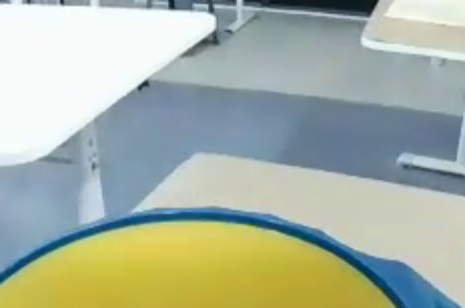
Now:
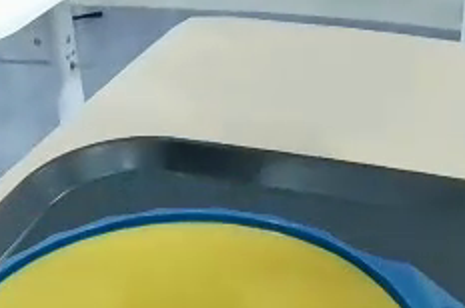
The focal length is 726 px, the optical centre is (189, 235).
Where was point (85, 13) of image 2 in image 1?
hidden
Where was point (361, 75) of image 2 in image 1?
[333, 220]
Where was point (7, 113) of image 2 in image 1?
[26, 181]
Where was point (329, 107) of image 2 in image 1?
hidden
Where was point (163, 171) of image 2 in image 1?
out of view
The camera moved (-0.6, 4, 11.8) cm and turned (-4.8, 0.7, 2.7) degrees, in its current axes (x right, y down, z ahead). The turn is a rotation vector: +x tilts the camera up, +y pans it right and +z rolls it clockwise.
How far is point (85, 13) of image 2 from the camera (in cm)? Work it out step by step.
Same point in image 1: hidden, so can't triangulate
Depth ≈ 312.4 cm
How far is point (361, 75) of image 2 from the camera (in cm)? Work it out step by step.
Same point in image 1: (333, 220)
Lens distortion: too large to triangulate
Depth ≈ 46.2 cm
